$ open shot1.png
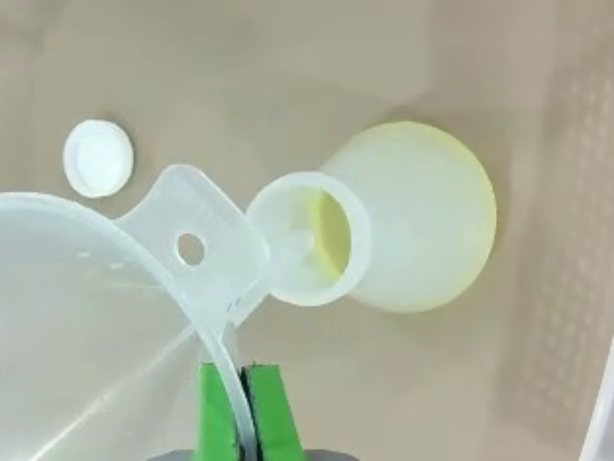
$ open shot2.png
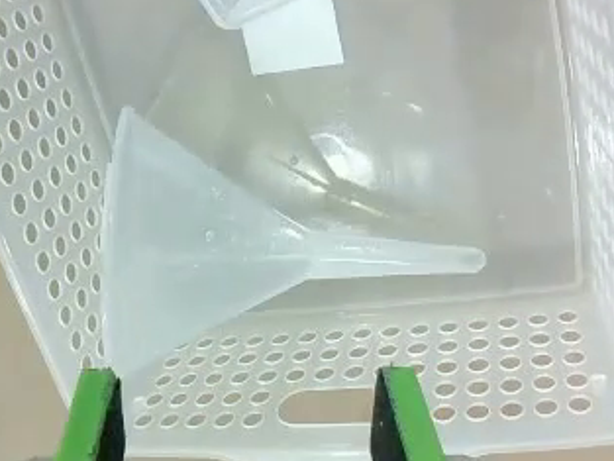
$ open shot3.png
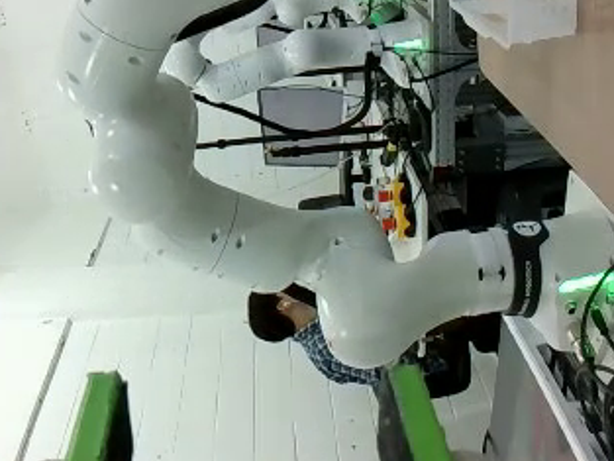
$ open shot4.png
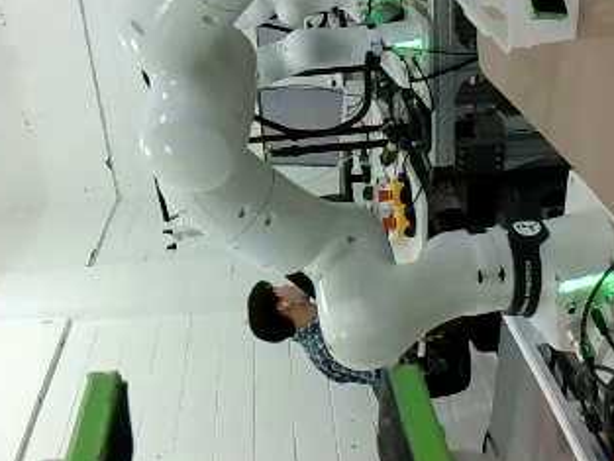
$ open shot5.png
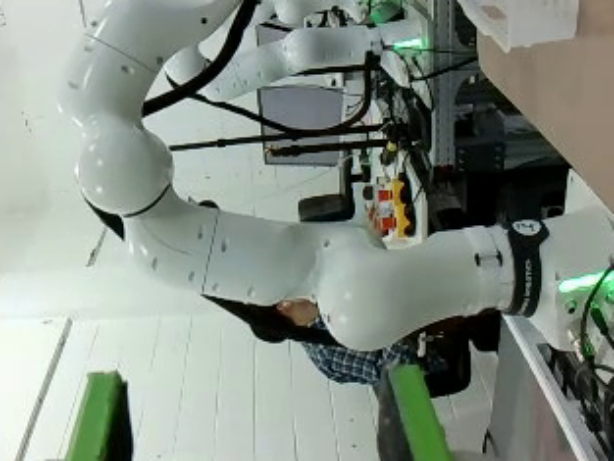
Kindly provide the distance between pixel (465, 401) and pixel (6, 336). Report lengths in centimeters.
About 242.5 cm.
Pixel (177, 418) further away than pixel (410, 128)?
Yes.
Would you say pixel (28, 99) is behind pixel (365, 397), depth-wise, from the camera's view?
Yes.
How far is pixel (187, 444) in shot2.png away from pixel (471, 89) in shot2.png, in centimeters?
About 17.1 cm.
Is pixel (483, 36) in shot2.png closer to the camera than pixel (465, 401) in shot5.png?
Yes.
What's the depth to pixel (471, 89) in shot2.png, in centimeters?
About 25.5 cm.
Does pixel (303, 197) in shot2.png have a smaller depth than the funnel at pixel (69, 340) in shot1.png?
No.
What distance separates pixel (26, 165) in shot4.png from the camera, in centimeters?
About 480.6 cm.
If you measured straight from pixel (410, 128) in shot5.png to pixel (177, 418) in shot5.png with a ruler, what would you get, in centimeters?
About 171.8 cm.
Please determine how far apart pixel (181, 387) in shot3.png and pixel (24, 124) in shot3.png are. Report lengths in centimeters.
About 245.3 cm.
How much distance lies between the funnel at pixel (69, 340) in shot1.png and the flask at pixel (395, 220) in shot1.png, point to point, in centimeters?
About 13.6 cm.
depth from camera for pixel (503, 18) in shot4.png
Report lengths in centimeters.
About 70.4 cm.
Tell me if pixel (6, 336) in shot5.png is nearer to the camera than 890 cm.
Yes.
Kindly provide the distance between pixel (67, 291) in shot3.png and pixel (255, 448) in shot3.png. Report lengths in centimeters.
About 172.2 cm.
